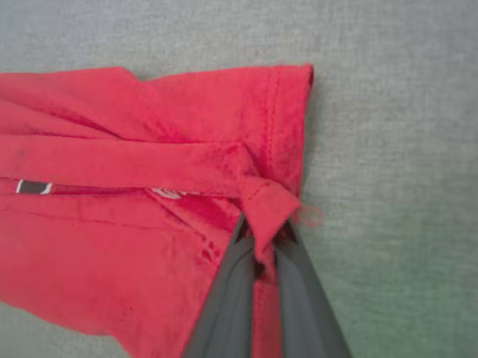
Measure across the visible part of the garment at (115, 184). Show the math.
Actual size ≈ 13.4 cm
Opposite edges: (115, 68), (115, 337)
Size in the image = 337 − 68 = 269 px
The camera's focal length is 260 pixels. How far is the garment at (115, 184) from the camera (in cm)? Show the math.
Depth = focal length × actual size / size in the image = 260 × 13.4 / 269 = 13.0 cm
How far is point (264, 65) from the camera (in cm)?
11.9
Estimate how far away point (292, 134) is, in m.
0.103
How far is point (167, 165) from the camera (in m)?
0.114
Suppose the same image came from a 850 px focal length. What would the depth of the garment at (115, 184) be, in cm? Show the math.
Depth = focal length × actual size / size in the image = 850 × 13.4 / 269 = 42.3 cm
